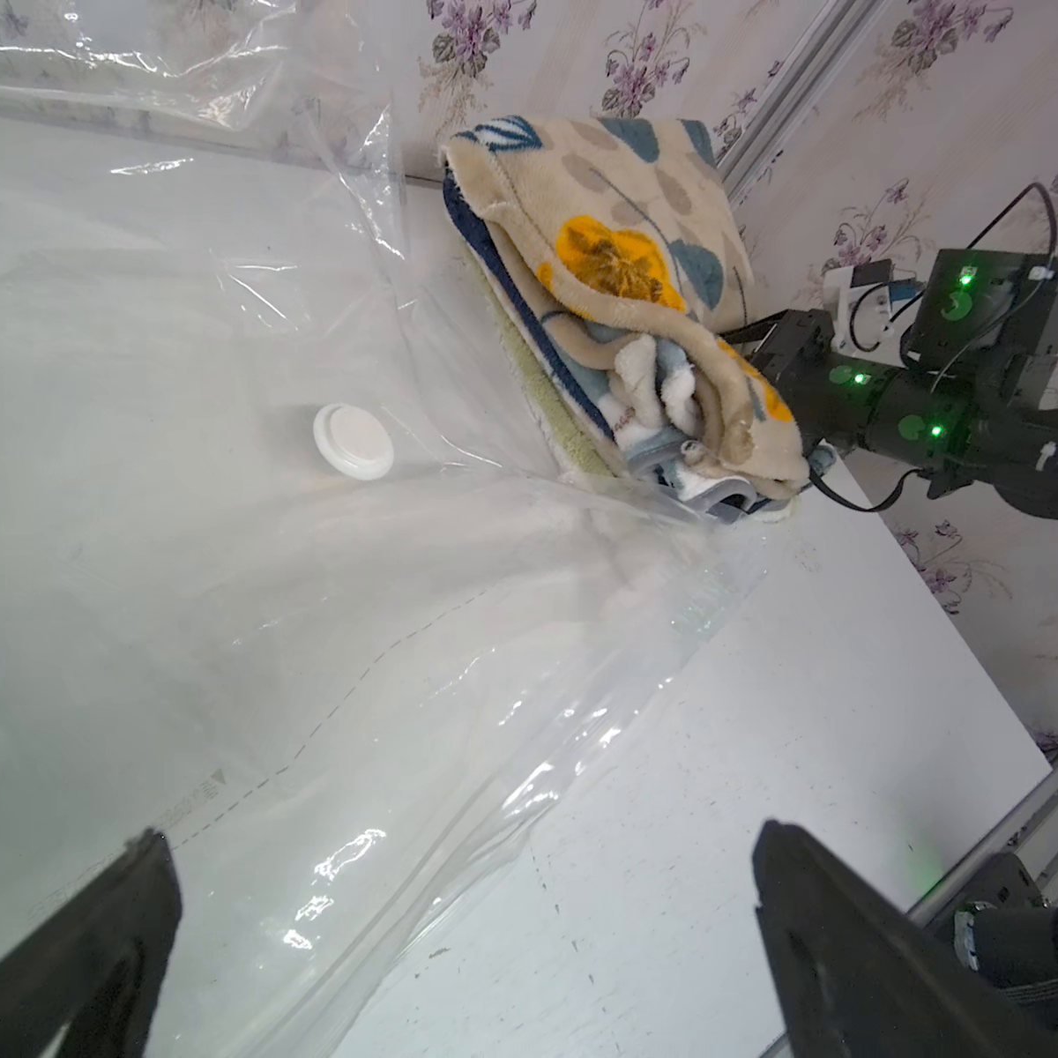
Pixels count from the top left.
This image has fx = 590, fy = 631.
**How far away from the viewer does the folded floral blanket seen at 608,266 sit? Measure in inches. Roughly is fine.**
roughly 19 inches

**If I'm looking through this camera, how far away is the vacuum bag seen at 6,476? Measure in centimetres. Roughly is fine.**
roughly 31 centimetres

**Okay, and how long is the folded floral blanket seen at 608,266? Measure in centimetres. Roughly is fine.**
roughly 36 centimetres

